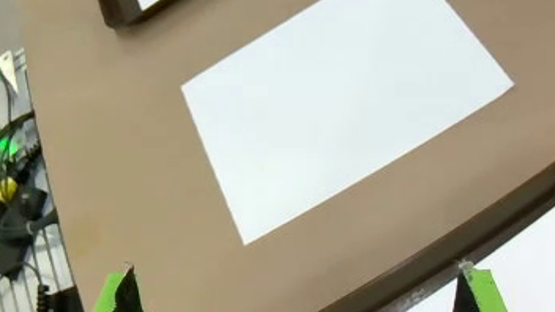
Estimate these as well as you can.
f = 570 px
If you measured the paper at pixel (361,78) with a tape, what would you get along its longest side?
29.5 cm
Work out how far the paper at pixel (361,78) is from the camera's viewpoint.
56.6 cm
